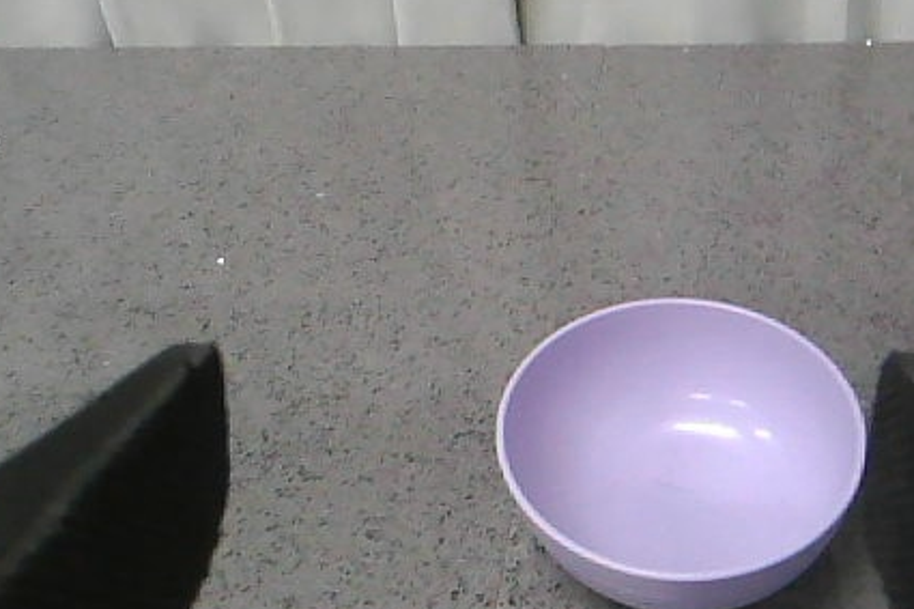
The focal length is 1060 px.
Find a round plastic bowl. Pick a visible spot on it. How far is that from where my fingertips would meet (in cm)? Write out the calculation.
Where the fingertips would meet: pixel (556, 425), depth ~ 12.0 cm
Round plastic bowl: pixel (684, 452), depth ~ 43.3 cm
Ahead = object depth - fingertip depth = 43.3 - 12.0 = 31.3 cm
Right of the fingertips ~ 5.2 cm
Down from the fingertips ~ 8.9 cm
Straight-line distance = sqrt(ahead**2 + right**2 + down**2) = sqrt(31.3**2 + 5.2**2 + 8.9**2) = 33.0 cm
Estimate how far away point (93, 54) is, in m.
0.842
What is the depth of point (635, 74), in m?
0.751
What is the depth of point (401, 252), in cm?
59.2
